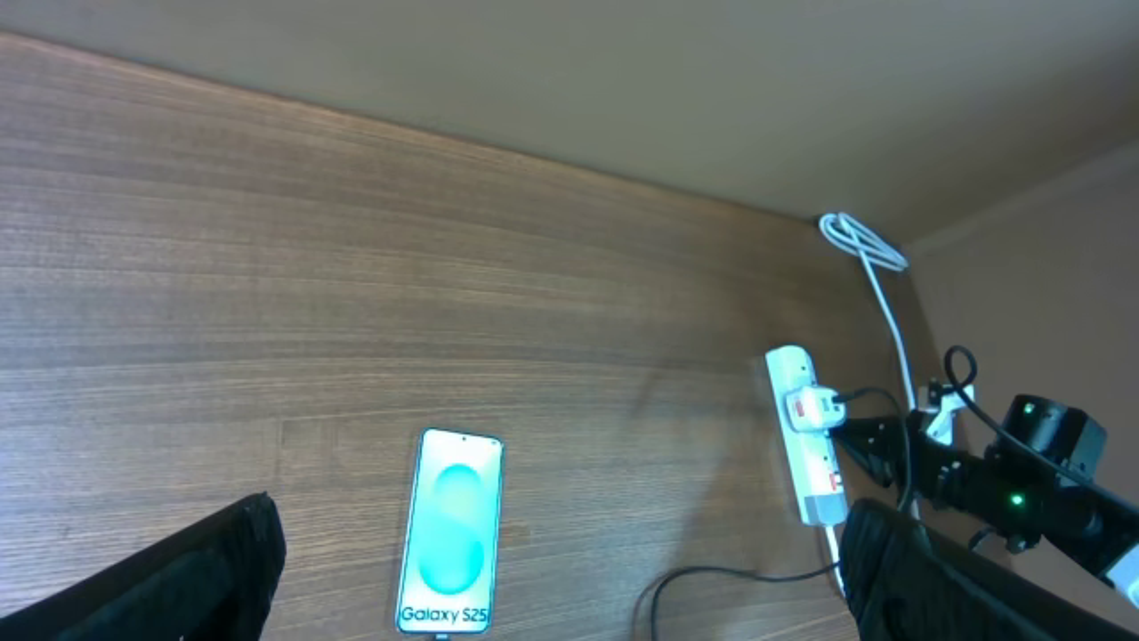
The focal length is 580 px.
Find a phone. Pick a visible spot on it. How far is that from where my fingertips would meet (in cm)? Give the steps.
Where the fingertips would meet: pixel (564, 526), depth ≈ 9.5 cm
Phone: pixel (445, 604), depth ≈ 41.6 cm
Ahead = object depth − fingertip depth = 41.6 − 9.5 = 32.1 cm
Right of the fingertips ≈ -8.9 cm
Down from the fingertips ≈ 17.1 cm
Straight-line distance = √(ahead² + right² + down²) = √(32.1² + (-8.9)² + 17.1²) = 37.4 cm
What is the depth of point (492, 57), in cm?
48.7
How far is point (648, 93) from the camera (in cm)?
55.2
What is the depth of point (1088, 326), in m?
0.758
